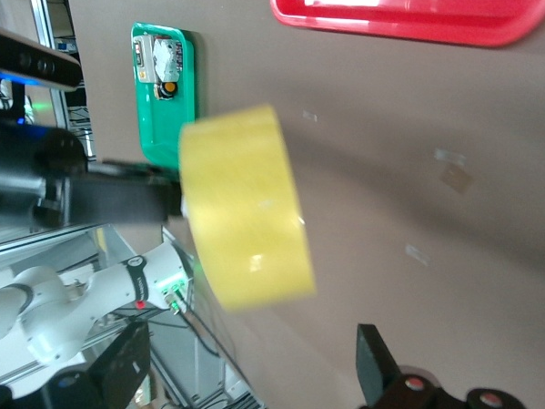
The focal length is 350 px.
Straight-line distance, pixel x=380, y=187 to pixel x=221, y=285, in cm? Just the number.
31.8
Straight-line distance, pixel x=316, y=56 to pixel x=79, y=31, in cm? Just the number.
109.7
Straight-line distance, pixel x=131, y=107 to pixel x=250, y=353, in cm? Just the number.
75.7
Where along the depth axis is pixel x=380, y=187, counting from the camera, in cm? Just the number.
45.7
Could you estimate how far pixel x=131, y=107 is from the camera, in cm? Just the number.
102.5
